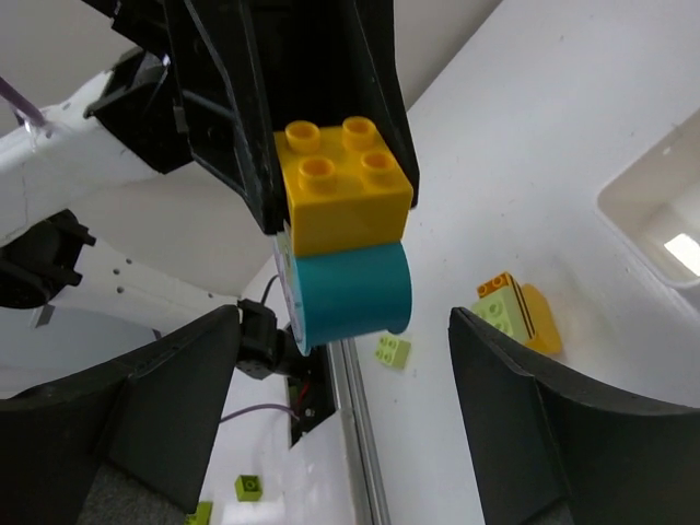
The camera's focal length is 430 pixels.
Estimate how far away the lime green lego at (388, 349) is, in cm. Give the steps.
Actual size ≈ 3.8 cm
Edges: (377, 346), (407, 356)
Apparent size = √((407 − 377)² + (356 − 346)²) = 32 px
Distance = focal length × actual size ÷ apparent size = 430 × 3.8 ÷ 32 = 51.1 cm
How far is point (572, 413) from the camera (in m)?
0.061
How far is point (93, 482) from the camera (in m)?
0.070
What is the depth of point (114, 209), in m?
0.740
